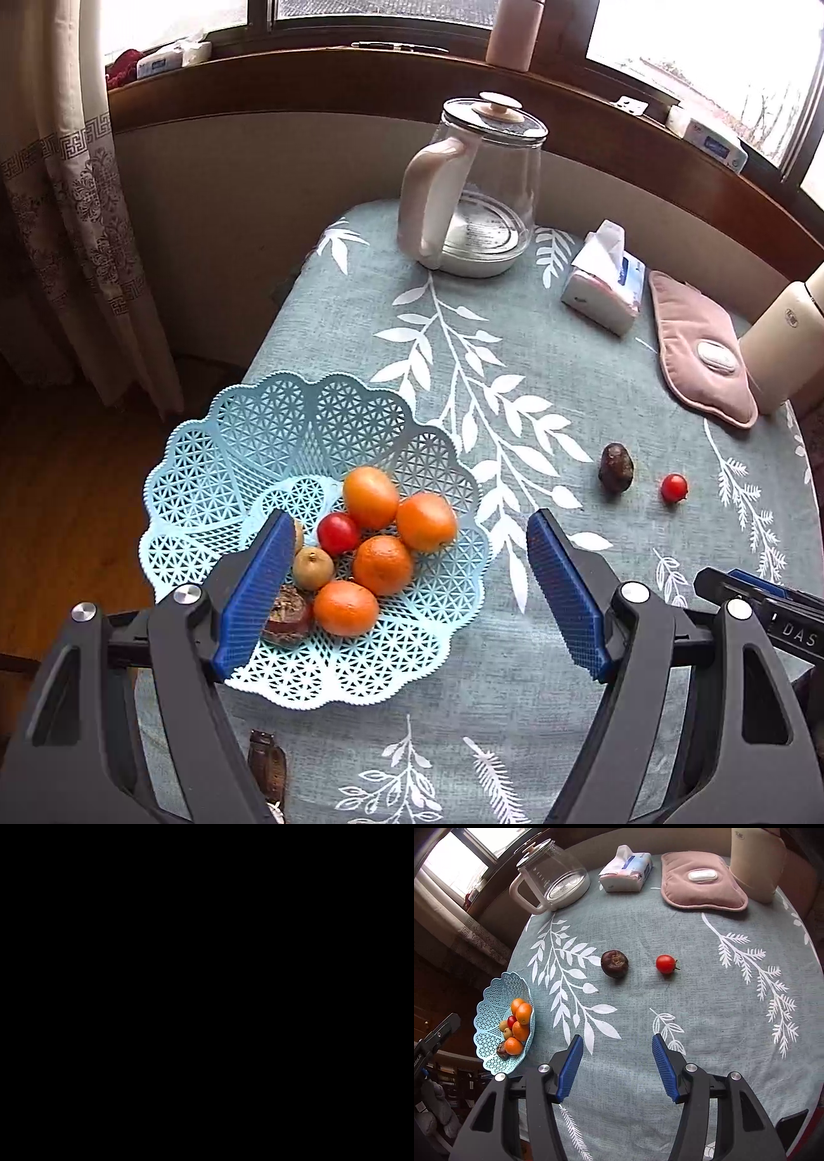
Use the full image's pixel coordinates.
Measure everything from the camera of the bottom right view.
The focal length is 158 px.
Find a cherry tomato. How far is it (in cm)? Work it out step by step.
Pixel: (665, 964)
Endpoints: (663, 954), (670, 975)
Size in the image = √((670 - 663)² + (975 - 954)²) = 22 px
Real size ≈ 2.9 cm
Depth = focal length · real size / size in the image = 158 · 2.9 / 22 = 20.8 cm
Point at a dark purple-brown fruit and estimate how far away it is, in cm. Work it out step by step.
Pixel: (615, 963)
Endpoints: (614, 949), (614, 978)
Size in the image = 978 - 949 = 29 px
Real size ≈ 4.4 cm
Depth = focal length · real size / size in the image = 158 · 4.4 / 29 = 24.0 cm
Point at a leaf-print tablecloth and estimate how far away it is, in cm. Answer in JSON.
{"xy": [709, 1006], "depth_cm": 18.5}
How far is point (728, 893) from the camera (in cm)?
17.9
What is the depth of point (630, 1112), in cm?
17.6
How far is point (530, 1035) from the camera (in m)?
0.22
